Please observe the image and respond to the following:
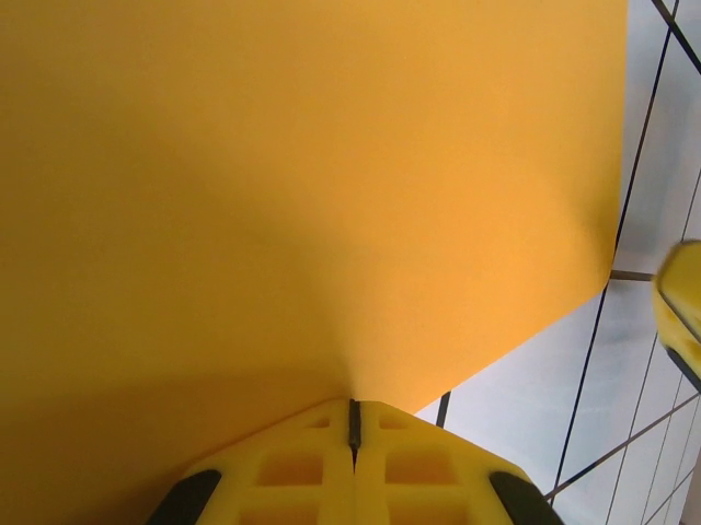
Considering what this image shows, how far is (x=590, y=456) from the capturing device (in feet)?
0.708

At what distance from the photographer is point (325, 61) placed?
7.4 centimetres

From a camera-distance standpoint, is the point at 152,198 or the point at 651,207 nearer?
the point at 152,198

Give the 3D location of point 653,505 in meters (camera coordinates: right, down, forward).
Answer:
(0.251, 0.199, 0.354)

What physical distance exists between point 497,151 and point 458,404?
0.232 ft

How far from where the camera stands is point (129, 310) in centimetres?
6.2

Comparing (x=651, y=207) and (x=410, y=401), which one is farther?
(x=651, y=207)

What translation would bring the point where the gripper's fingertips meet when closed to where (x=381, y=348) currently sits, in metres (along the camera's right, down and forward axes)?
(0.006, -0.015, 0.004)

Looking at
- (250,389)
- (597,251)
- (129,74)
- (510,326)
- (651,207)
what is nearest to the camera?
(129,74)

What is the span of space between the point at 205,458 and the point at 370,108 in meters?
0.067

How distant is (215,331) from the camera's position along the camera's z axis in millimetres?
71

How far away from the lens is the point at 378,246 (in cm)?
9.0

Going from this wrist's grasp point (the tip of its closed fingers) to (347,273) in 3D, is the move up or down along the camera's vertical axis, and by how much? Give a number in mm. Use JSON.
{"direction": "up", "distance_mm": 32}

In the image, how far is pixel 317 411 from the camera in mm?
85

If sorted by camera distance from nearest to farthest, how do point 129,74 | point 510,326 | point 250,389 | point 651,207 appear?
1. point 129,74
2. point 250,389
3. point 510,326
4. point 651,207

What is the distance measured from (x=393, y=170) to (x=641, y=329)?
20.7 centimetres

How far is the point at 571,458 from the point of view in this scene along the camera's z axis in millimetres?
197

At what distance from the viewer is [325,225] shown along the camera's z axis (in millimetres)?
80

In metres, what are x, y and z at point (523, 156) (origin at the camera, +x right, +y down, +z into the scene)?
(0.048, -0.030, 0.119)

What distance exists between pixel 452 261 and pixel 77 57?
0.279 feet

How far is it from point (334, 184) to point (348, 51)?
0.076 feet

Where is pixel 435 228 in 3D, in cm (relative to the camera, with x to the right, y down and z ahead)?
(2.0, -0.9, 10.1)

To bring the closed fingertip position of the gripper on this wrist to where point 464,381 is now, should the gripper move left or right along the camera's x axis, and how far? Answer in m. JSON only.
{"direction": "right", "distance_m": 0.032}

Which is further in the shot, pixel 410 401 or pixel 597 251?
pixel 597 251

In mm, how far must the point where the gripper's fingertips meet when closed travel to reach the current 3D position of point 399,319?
25

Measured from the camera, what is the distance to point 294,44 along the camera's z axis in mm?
69
